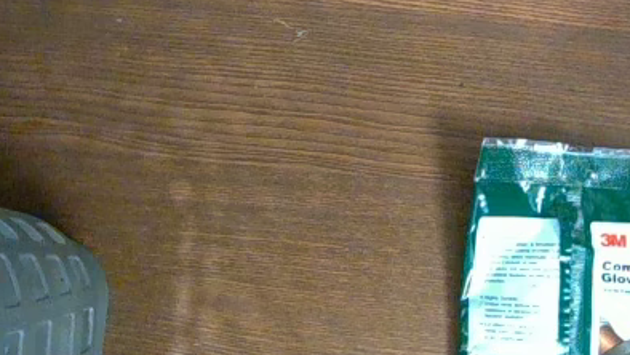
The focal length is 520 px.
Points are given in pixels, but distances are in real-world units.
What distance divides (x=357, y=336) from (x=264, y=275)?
0.066 m

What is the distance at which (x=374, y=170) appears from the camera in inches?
12.39

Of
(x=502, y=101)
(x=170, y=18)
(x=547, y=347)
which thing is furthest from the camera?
(x=170, y=18)

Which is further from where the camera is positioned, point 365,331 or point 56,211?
point 56,211

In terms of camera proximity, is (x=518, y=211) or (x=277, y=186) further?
(x=277, y=186)

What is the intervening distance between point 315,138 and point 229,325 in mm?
124

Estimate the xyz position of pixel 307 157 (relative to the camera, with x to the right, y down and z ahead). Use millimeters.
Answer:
(-4, -12, 319)

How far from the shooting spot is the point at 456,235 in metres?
0.306

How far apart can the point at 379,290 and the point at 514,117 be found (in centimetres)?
13.3

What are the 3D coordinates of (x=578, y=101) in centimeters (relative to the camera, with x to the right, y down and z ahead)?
(16.1, -4.7, 30.9)

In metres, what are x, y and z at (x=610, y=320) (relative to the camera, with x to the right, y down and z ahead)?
(0.168, 0.081, 0.280)

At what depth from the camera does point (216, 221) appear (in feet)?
1.047

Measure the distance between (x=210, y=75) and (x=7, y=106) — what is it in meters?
0.129

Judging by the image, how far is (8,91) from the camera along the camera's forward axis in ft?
1.110

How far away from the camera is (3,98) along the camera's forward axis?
0.338m

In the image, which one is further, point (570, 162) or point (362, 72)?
point (362, 72)

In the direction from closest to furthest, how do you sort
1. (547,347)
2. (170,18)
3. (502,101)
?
(547,347) → (502,101) → (170,18)

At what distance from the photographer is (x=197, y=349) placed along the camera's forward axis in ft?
1.024

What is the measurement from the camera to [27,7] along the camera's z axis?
344 millimetres

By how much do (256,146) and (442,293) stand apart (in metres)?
0.143

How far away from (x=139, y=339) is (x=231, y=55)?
0.598 ft

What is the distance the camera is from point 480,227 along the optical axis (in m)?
0.291

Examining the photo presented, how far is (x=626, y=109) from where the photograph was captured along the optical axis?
306mm
